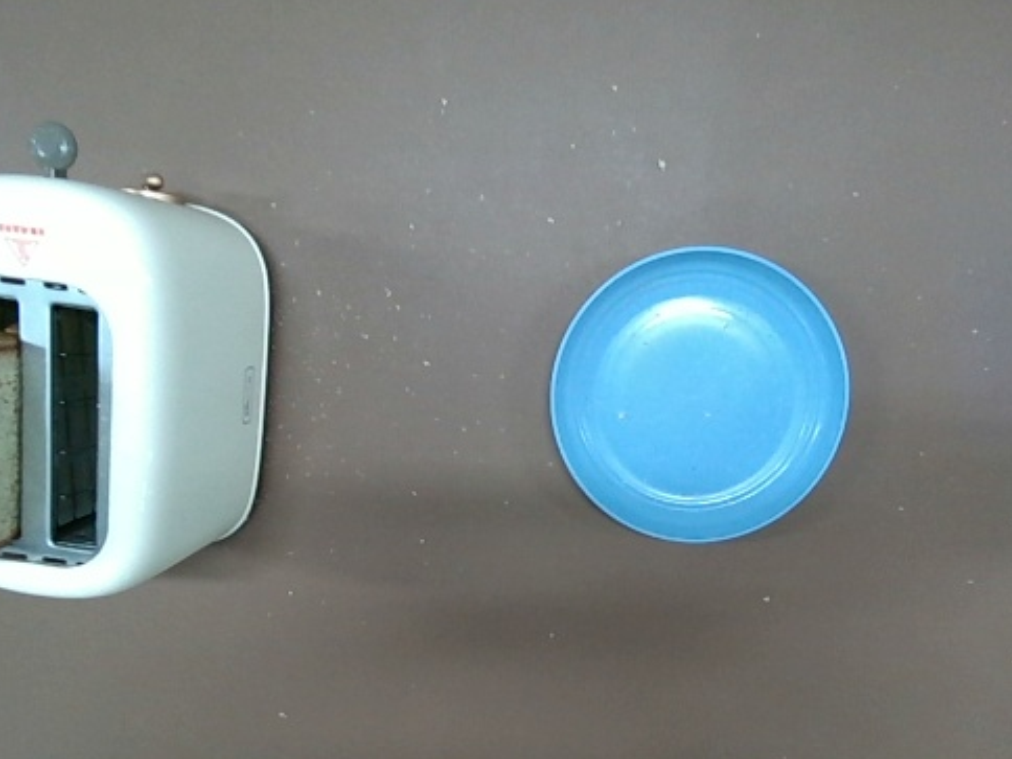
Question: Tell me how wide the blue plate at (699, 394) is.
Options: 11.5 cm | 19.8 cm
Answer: 19.8 cm

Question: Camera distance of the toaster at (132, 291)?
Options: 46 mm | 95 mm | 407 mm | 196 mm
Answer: 407 mm

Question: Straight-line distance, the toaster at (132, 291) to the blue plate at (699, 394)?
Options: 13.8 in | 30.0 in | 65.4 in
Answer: 13.8 in

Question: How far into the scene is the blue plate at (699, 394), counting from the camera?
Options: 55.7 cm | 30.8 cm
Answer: 55.7 cm

